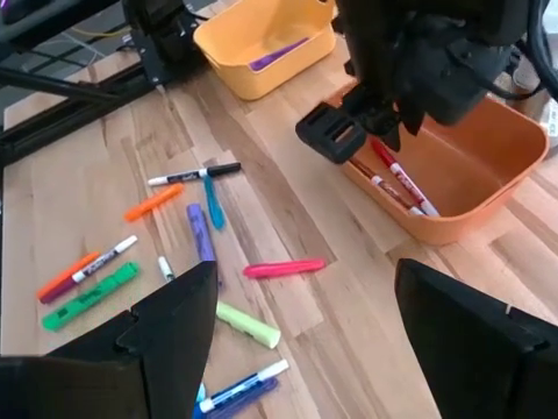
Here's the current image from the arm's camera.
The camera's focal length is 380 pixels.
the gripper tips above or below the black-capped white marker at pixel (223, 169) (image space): Below.
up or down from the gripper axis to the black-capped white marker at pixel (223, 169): Down.
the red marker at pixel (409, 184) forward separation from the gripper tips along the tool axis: 313 mm.
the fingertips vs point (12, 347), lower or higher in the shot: Higher.
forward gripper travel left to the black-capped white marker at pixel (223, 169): 398 mm.
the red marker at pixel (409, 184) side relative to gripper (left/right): Right.
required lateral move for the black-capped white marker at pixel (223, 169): Left.
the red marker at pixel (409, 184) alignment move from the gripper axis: 139 mm right, 67 mm down.
